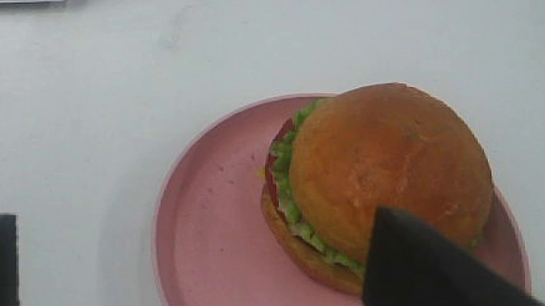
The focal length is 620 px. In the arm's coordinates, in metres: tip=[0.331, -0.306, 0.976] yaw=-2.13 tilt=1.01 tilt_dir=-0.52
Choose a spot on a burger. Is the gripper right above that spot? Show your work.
Burger: pixel (378, 176)
Where the gripper would land: below the image
Offset right in the image ~ 0.086 m
Offset up in the image ~ 0.102 m
Image right, in the arm's axes = (cos(yaw), sin(yaw)) = (cos(-2.13), sin(-2.13)) = (-0.531, -0.848)
Image up, in the arm's axes = (-sin(yaw), cos(yaw)) = (0.848, -0.531)
Move = offset right * image right + offset up * image up = 0.086 * (-0.531, -0.848) + 0.102 * (0.848, -0.531) = (0.041, -0.127) m
Target = tip + move = (0.331, -0.306) + (0.041, -0.127) = (0.372, -0.433) m
Length of the move = sqrt(0.041**2 + (-0.127)**2) = 0.133 m
Lined up (within 0.02 m)? 0.133 >= 0.02, so no
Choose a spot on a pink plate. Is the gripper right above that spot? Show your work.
Pink plate: pixel (215, 269)
Where the gripper would land: below the image
Offset right in the image ~ 0.007 m
Offset up in the image ~ 0.095 m
Image right, in the arm's axes = (cos(yaw), sin(yaw)) = (cos(-2.13), sin(-2.13)) = (-0.531, -0.848)
Image up, in the arm's axes = (-sin(yaw), cos(yaw)) = (0.848, -0.531)
Move = offset right * image right + offset up * image up = 0.007 * (-0.531, -0.848) + 0.095 * (0.848, -0.531) = (0.077, -0.056) m
Target = tip + move = (0.331, -0.306) + (0.077, -0.056) = (0.408, -0.362) m
Length of the move = sqrt(0.077**2 + (-0.056)**2) = 0.095 m
Lined up (within 0.02 m)? 0.095 >= 0.02, so no
